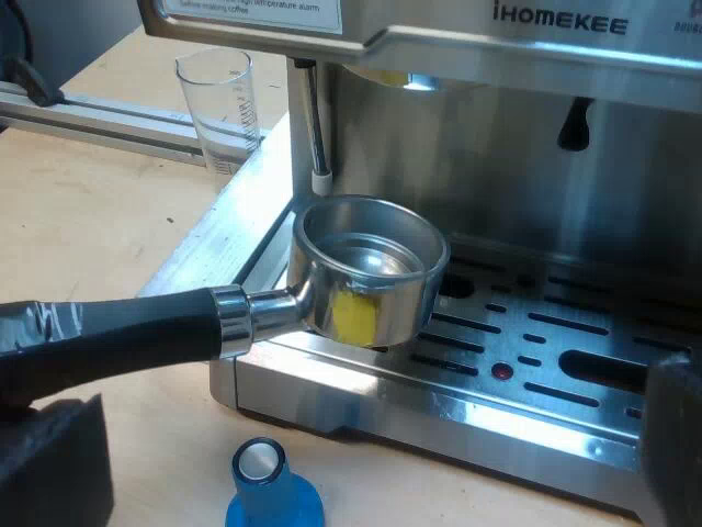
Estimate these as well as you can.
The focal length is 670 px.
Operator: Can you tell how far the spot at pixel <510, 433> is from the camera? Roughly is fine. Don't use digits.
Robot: thirty-three centimetres
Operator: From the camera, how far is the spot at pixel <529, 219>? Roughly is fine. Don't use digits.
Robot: thirty-nine centimetres
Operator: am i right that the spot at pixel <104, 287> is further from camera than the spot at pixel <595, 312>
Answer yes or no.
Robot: yes
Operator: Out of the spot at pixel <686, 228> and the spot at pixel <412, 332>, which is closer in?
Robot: the spot at pixel <412, 332>
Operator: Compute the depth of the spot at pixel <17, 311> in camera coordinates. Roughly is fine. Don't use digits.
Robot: twenty-one centimetres
